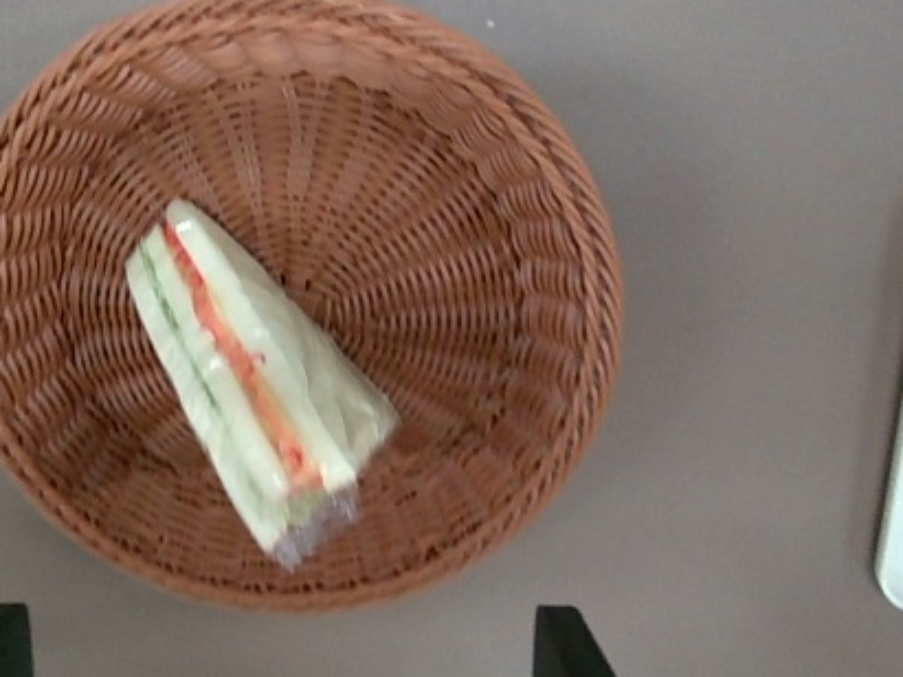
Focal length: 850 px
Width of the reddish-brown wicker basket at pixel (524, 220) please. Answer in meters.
~0.287 meters
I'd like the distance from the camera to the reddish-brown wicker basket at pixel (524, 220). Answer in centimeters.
~37.9 centimeters
